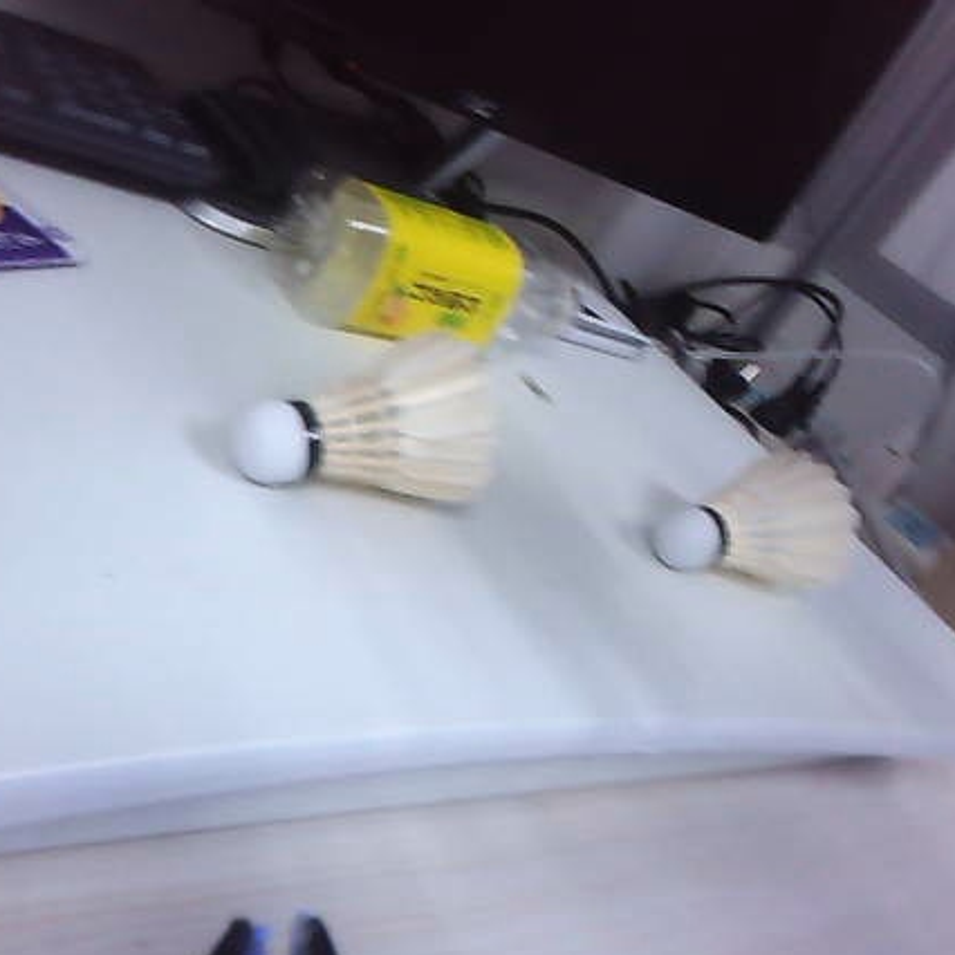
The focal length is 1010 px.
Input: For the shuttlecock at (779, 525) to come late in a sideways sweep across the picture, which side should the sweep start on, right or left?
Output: left
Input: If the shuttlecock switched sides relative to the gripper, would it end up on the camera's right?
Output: no
